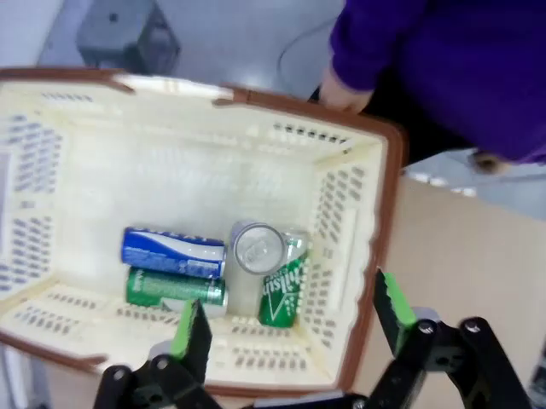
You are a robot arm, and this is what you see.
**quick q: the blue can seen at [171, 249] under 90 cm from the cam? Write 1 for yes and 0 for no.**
1

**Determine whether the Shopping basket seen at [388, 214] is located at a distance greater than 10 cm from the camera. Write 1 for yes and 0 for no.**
1

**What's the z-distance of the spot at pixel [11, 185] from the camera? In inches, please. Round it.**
10 in

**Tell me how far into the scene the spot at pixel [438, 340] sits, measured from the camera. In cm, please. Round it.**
9 cm

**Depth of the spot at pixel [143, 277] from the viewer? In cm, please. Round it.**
36 cm

